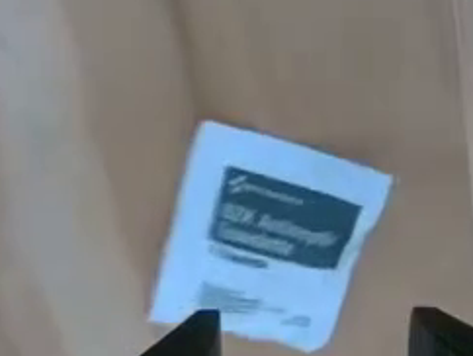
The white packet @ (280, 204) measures 50 mm across.
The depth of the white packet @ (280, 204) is 165 mm.
